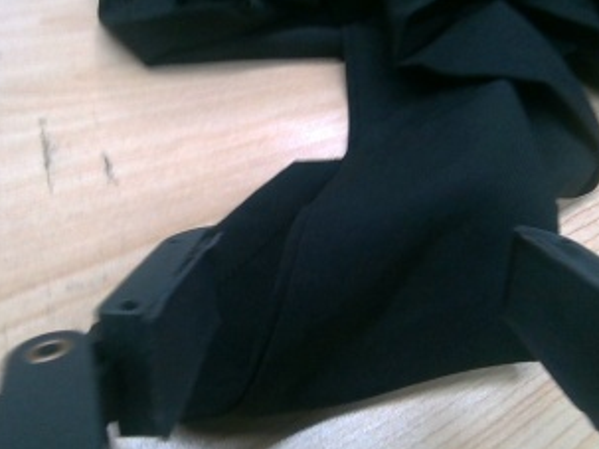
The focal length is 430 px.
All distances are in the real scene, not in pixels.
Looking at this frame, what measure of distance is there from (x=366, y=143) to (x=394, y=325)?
82 mm

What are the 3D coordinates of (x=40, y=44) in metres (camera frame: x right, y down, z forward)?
(-0.127, -0.088, 0.215)

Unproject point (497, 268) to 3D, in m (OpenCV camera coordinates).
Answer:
(0.055, 0.012, 0.116)

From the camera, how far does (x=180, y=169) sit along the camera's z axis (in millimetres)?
170

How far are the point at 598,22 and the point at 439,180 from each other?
0.440 ft

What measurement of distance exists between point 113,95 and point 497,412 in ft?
0.635

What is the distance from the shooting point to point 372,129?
0.175m

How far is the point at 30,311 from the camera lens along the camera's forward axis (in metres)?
0.133

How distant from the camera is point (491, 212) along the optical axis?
121 millimetres

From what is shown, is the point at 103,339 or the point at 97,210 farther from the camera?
the point at 97,210

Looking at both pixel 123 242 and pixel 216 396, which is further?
pixel 123 242

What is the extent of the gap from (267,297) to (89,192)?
90 mm

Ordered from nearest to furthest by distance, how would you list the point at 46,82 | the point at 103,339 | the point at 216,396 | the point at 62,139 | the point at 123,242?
the point at 103,339
the point at 216,396
the point at 123,242
the point at 62,139
the point at 46,82

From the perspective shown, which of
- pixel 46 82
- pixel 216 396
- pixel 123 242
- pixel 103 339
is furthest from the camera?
pixel 46 82

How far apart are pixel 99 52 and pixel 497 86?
184 mm

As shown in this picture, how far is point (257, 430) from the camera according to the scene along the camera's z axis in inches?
4.16

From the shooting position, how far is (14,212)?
155mm

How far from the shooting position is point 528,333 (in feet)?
0.276

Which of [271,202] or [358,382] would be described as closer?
[358,382]

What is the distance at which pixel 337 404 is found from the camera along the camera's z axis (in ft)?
0.347

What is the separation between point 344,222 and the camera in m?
0.117

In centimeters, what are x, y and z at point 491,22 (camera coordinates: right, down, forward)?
(8.5, -9.0, 18.8)

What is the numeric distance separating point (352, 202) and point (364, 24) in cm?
13.2
